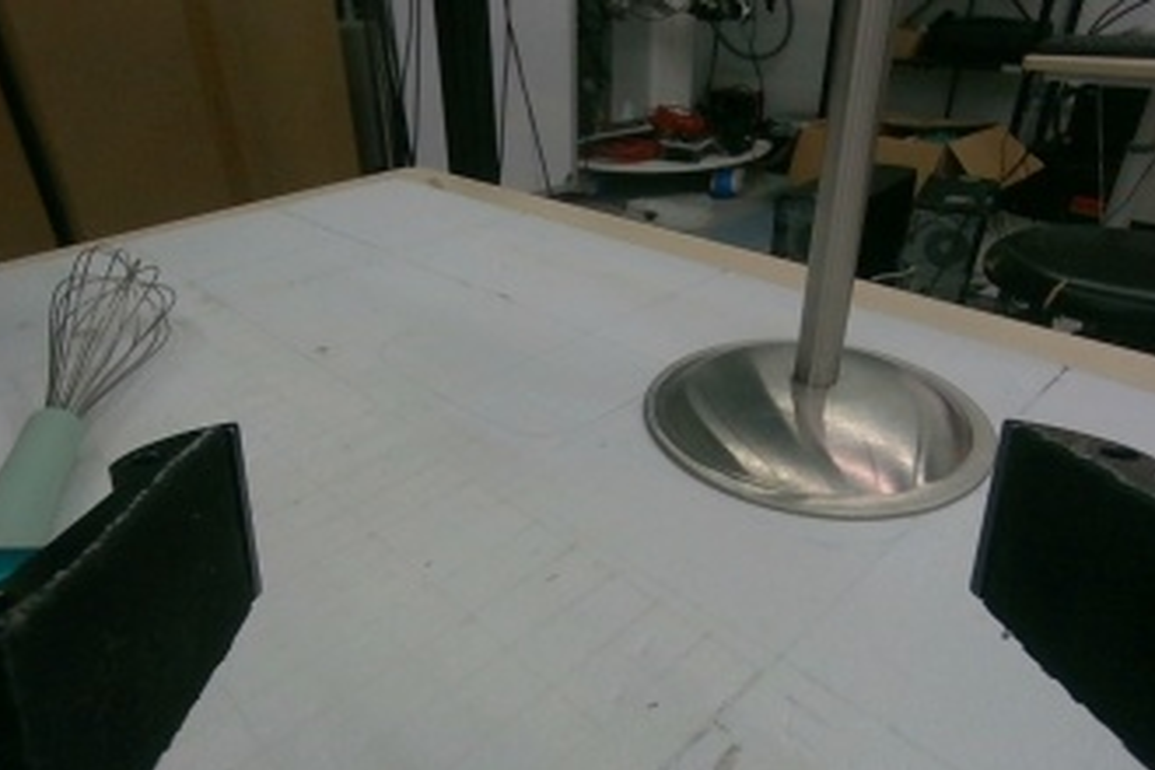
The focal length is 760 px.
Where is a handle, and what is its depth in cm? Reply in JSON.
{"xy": [15, 516], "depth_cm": 27.2}
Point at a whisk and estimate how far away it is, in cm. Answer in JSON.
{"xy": [113, 295], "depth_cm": 51.1}
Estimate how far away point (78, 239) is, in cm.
177.2
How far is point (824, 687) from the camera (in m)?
0.218
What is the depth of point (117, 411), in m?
0.375
